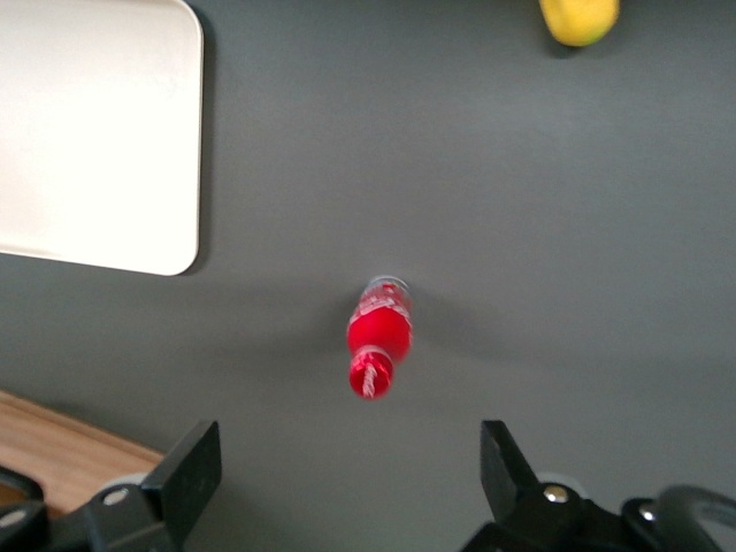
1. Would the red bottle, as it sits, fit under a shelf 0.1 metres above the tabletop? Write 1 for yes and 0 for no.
0
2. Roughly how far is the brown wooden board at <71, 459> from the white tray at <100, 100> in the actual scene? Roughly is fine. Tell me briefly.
0.37 metres
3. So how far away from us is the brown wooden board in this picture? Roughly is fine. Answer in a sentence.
I'd estimate 0.47 metres.
